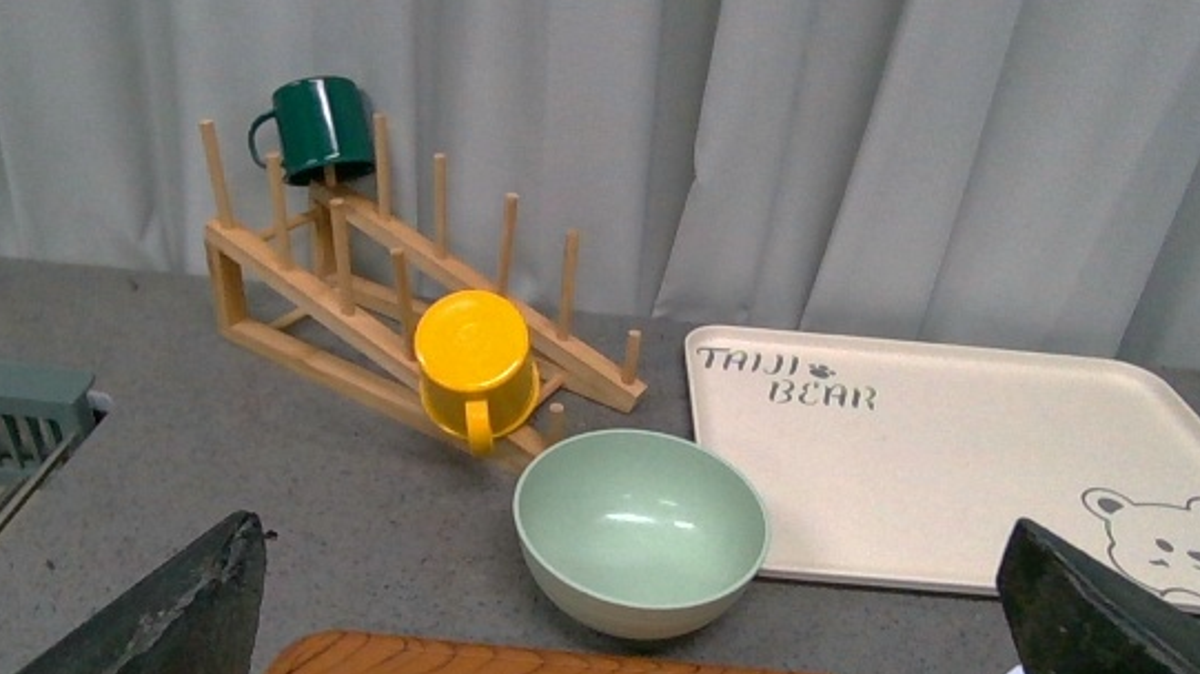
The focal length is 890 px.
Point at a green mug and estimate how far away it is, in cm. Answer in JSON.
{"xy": [324, 127], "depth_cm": 67.3}
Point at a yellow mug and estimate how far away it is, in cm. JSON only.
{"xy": [471, 335], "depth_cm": 51.5}
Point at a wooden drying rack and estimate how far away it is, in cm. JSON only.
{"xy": [236, 258], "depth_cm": 63.5}
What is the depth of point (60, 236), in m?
0.78
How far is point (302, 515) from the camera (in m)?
0.54
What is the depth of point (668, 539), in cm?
51.8
